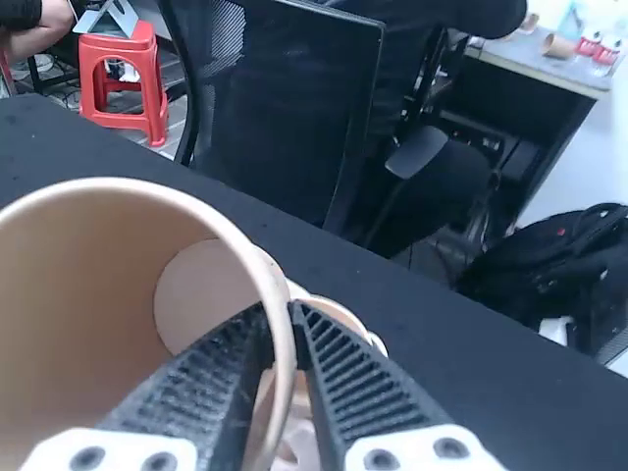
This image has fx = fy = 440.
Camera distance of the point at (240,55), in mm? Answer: Somewhere near 725 millimetres.
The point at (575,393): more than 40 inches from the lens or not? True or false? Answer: false
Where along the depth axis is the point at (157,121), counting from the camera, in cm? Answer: Approximately 172.9 centimetres.
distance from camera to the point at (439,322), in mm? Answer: Around 468 millimetres.
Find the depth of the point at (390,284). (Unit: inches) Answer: Depth: 19.5 inches.
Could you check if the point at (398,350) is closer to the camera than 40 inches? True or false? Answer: true
